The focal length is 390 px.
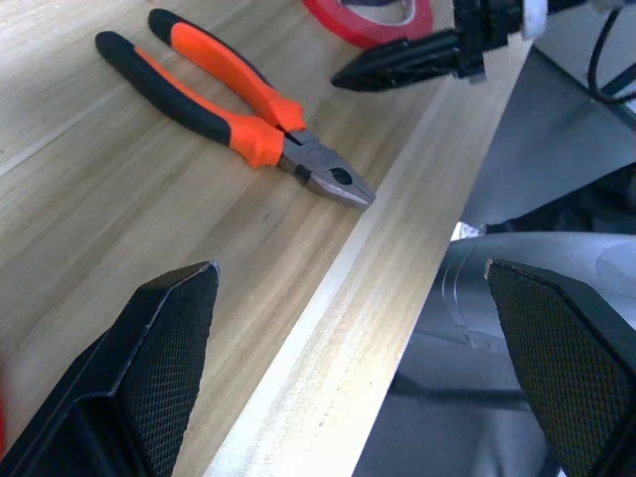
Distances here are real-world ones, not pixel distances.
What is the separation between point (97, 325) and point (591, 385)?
6.37 inches

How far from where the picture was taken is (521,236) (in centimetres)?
34.1

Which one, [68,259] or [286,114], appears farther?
[286,114]

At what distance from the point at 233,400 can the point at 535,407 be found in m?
0.121

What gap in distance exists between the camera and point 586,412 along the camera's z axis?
64mm

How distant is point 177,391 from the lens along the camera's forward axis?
0.243 feet

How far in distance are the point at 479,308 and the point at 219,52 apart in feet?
0.879

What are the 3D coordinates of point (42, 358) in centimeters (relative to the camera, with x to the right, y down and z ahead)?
(-10.2, 4.4, 14.6)

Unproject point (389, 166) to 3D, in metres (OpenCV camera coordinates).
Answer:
(0.046, -0.047, 0.247)

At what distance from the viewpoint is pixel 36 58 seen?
0.191 meters

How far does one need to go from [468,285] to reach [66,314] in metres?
0.289

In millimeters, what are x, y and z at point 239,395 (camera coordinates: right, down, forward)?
(-32, 65, 166)

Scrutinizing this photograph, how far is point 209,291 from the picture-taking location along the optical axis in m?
0.097

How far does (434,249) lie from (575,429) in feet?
0.560

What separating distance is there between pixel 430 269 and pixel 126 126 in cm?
17.9

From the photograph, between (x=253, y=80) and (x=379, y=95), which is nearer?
(x=253, y=80)

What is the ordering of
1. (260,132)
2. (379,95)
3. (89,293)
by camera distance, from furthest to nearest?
(379,95)
(260,132)
(89,293)

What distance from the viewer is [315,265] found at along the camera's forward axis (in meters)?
0.202

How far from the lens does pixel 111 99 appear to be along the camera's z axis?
197 millimetres

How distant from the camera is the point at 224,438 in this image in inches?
6.19

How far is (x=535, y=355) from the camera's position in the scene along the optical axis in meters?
0.080

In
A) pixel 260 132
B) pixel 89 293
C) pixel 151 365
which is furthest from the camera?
pixel 260 132

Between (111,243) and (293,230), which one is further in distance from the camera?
(293,230)
